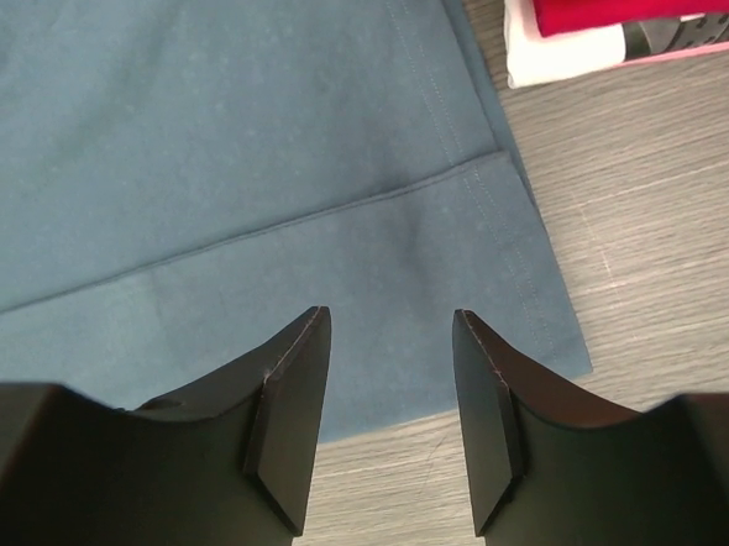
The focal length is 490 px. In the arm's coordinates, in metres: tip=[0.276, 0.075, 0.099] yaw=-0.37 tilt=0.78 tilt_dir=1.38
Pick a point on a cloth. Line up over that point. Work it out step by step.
Cloth: pixel (242, 147)
Spot straight below the gripper: (421, 281)
Gap right in the image: about -0.088 m
Gap up in the image: about 0.064 m
Image right, in the arm's axes = (cos(yaw), sin(yaw)) = (cos(-0.37), sin(-0.37)) = (0.932, -0.362)
Image up, in the arm's axes = (-sin(yaw), cos(yaw)) = (0.362, 0.932)
Move = gap right * image right + gap up * image up = -0.088 * (0.932, -0.362) + 0.064 * (0.362, 0.932) = (-0.059, 0.092) m
Goal = tip + move = (0.276, 0.075) + (-0.059, 0.092) = (0.217, 0.167) m
Distance to move = sqrt((-0.059)^2 + 0.092^2) = 0.109 m
Lined up to begin with (within 0.02 m)? 0.109 >= 0.02, so no
